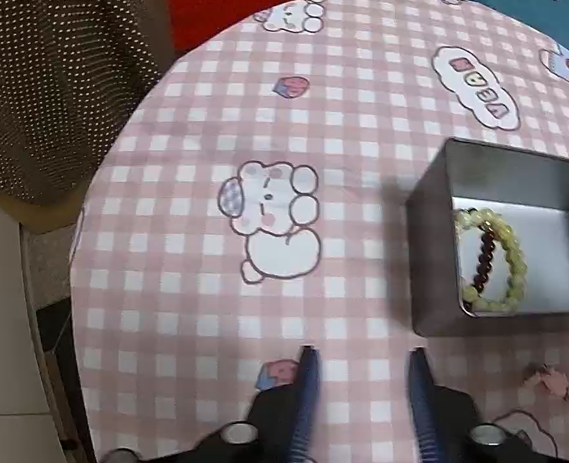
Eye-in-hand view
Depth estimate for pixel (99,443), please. ~7.5 inches
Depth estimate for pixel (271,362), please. ~8.3 inches
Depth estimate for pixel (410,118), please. ~10.8 inches
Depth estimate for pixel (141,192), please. ~9.8 inches
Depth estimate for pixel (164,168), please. ~10.1 inches
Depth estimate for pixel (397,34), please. ~12.2 inches
